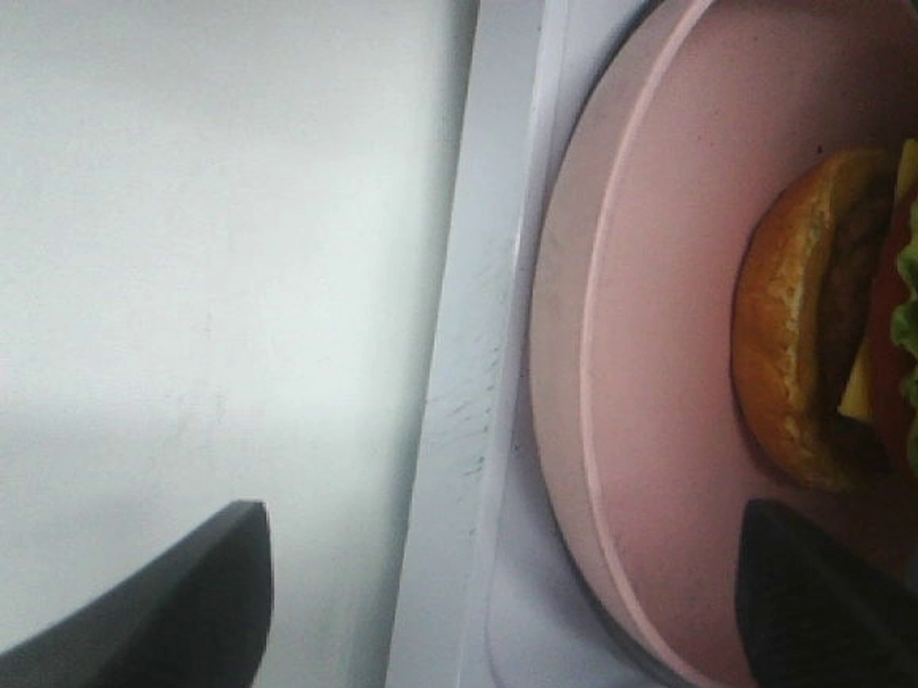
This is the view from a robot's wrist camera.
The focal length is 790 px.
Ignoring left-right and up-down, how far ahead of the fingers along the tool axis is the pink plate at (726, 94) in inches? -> ~5.9 inches.
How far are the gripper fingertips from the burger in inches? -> ~5.8 inches.
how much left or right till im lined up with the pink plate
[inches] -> Right: 2.7 inches.
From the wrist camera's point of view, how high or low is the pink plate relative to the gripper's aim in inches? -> Up: 2.3 inches.
